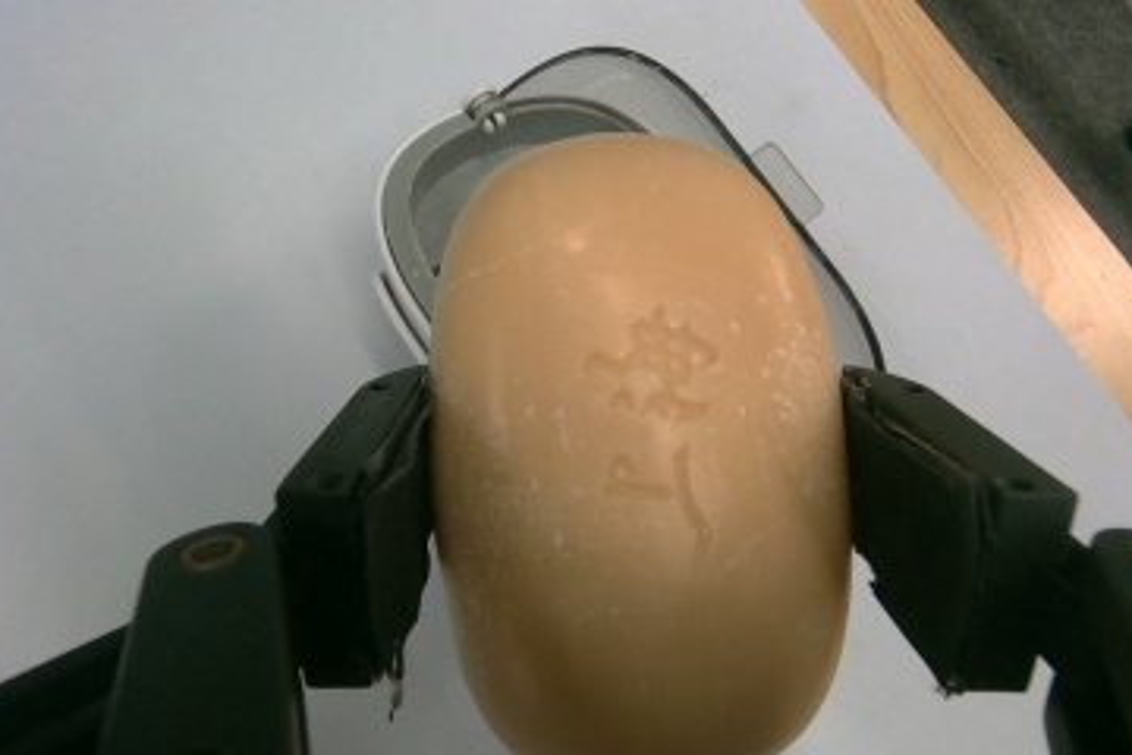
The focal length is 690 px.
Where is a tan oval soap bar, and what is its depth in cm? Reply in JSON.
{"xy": [643, 508], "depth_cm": 7.5}
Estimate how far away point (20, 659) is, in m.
0.170
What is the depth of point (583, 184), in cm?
8.8
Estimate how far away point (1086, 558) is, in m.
0.066
